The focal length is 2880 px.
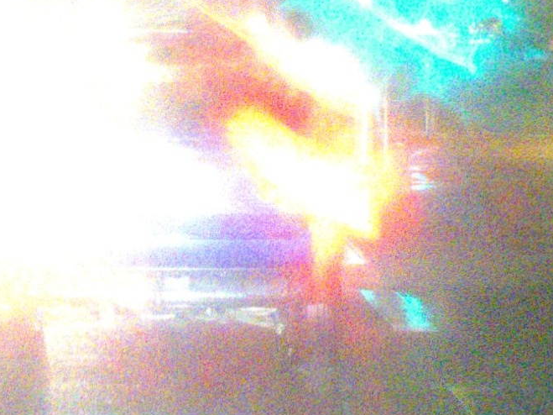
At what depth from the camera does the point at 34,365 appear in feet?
42.5

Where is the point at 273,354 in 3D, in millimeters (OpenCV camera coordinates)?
(-17, 656, 12984)

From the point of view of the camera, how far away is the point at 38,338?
13044 mm

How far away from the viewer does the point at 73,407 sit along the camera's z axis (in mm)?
12906

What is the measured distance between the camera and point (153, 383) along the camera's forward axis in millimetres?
13038

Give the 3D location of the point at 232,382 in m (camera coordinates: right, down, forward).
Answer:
(-0.20, 0.78, 13.00)

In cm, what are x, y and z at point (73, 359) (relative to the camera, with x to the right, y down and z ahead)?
(-92, 68, 1301)

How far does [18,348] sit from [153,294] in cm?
66

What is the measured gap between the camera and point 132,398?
12941 millimetres

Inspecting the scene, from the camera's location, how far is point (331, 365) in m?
13.0

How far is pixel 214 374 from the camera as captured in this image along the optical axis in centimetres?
1296

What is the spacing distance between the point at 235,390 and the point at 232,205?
826mm

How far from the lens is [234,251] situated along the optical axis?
42.7ft

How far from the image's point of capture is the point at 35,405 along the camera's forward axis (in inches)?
510
